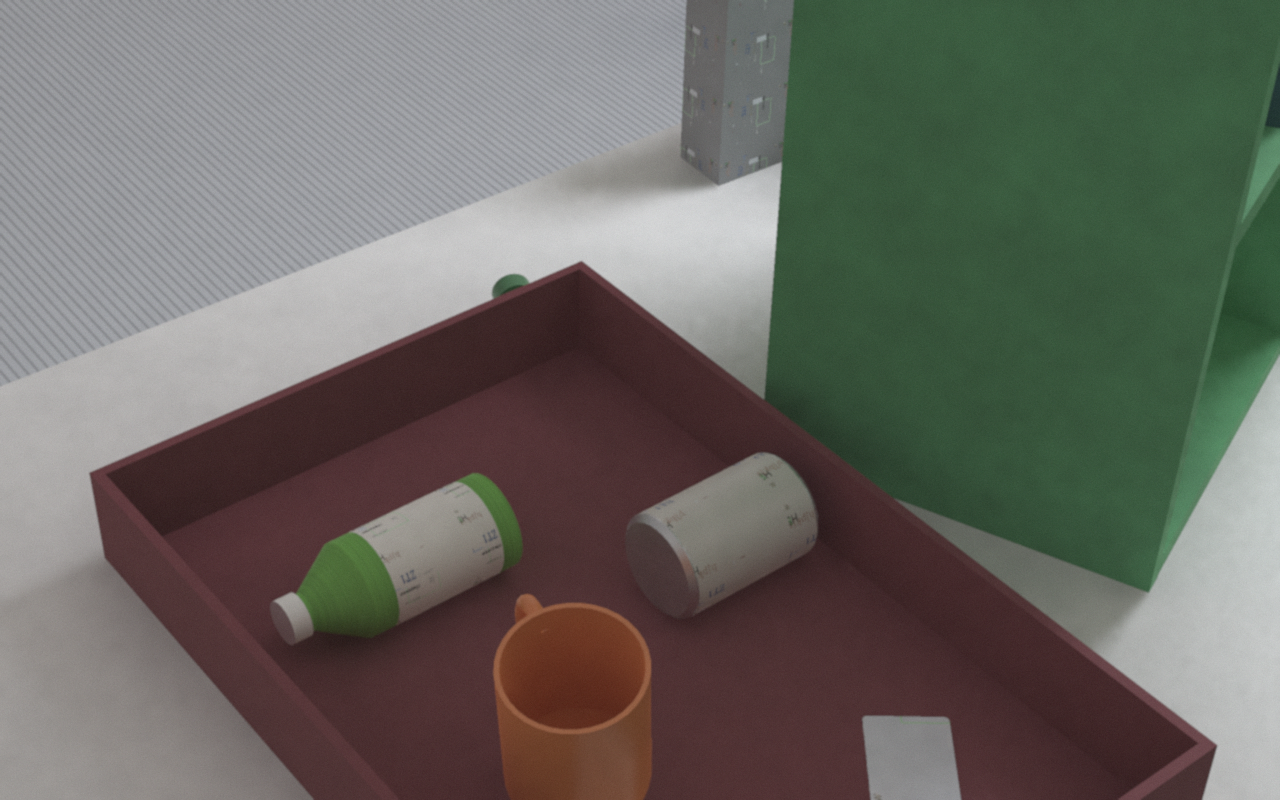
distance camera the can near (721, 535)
about 4.5 ft

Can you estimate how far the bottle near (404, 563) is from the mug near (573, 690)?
about 0.5 ft

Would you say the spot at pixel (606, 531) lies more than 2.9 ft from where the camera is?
yes

